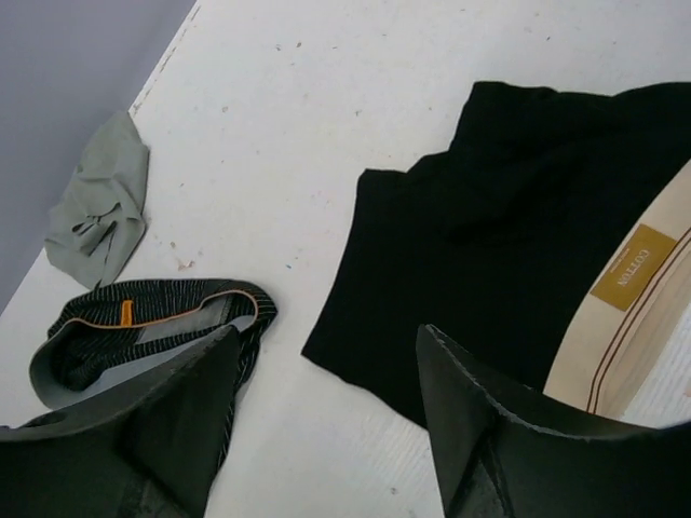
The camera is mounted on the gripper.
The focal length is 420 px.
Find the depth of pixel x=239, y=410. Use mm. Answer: 364 millimeters
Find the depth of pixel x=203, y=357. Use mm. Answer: 108 millimeters
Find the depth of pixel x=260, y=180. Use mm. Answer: 421 millimeters
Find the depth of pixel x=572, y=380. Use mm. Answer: 271 millimeters
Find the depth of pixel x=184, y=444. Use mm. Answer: 95 millimeters
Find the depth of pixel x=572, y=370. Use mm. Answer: 273 millimeters
